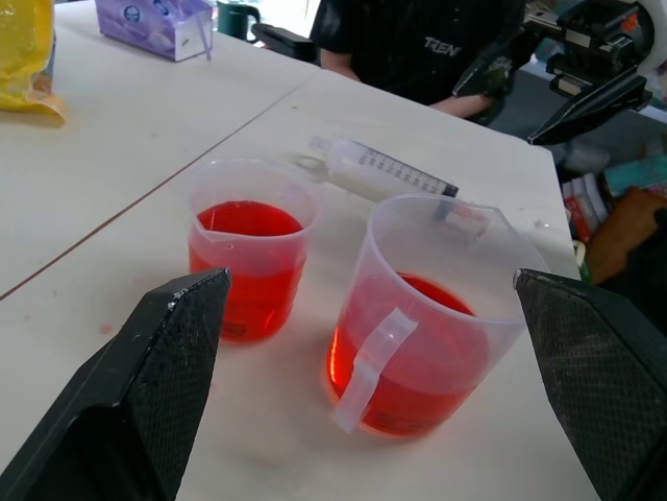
Q: Is the camera more than 40 cm away from pixel (441, 31)? True or false?
A: true
Q: Distance of pixel (49, 141) from camera < 20 cm? True or false?
A: false
Q: What's the range from the camera to pixel (340, 379)? [centimetres] Just the number.
A: 22.7
Q: Tell me which of pixel (32, 265) and pixel (368, 297) is more distant from the lens.
A: pixel (32, 265)
Q: Out of pixel (548, 28) and pixel (543, 194), which is closer in?
A: pixel (548, 28)
Q: Measure pixel (543, 194) to pixel (340, 379), straight line. [centimetres] Just the number.
A: 42.1
Q: Find the real distance, not the image one, between pixel (368, 297) and pixel (441, 31). [centimetres] Just the number.
A: 91.2
